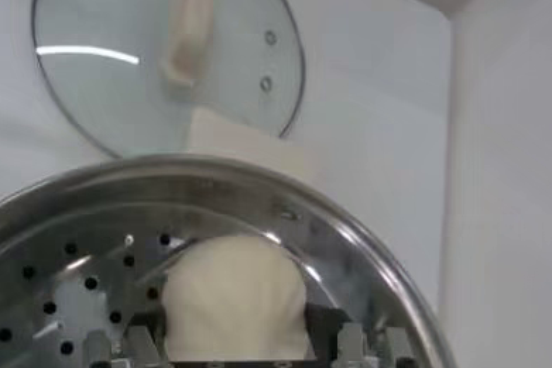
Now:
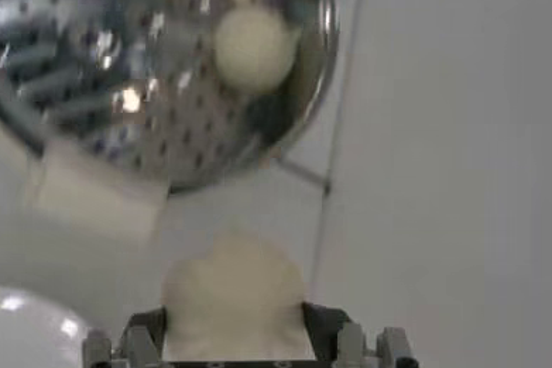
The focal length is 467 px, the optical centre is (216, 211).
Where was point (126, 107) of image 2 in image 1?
out of view
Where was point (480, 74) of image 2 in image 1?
out of view
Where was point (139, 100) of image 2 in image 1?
out of view
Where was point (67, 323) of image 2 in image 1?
out of view
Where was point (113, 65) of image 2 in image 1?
out of view
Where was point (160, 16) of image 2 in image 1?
out of view
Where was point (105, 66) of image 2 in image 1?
out of view
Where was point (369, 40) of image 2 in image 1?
[468, 255]
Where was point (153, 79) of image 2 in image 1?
out of view
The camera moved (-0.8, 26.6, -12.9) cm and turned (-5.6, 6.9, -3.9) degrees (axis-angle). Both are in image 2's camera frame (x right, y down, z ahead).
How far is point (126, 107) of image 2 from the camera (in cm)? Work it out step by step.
Match in image 1: out of view, so can't triangulate
Depth ~ 37.5 cm
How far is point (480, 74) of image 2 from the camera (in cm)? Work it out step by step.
Match in image 1: out of view, so can't triangulate
Depth ~ 51.1 cm
